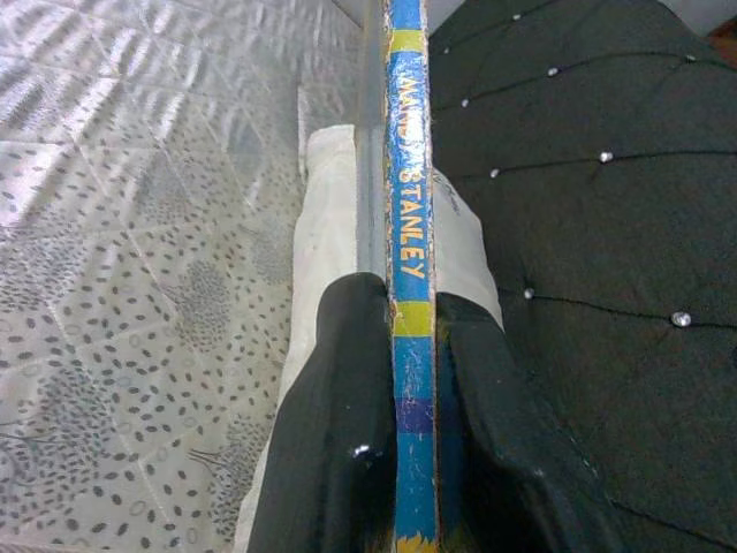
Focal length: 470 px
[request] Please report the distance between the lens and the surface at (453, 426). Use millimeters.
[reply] It's 67 mm away.
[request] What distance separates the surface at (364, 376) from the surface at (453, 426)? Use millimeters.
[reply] Just about 15 mm.
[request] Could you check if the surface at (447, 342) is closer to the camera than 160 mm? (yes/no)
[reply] Yes
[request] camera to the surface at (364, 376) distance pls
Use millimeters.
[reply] Close to 66 mm.
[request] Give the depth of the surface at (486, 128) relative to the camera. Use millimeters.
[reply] About 991 mm from the camera.
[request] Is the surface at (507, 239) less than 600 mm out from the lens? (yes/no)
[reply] No
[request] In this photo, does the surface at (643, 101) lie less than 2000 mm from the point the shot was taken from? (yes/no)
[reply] Yes
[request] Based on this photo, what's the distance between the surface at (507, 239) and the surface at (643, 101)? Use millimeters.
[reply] Looks like 302 mm.
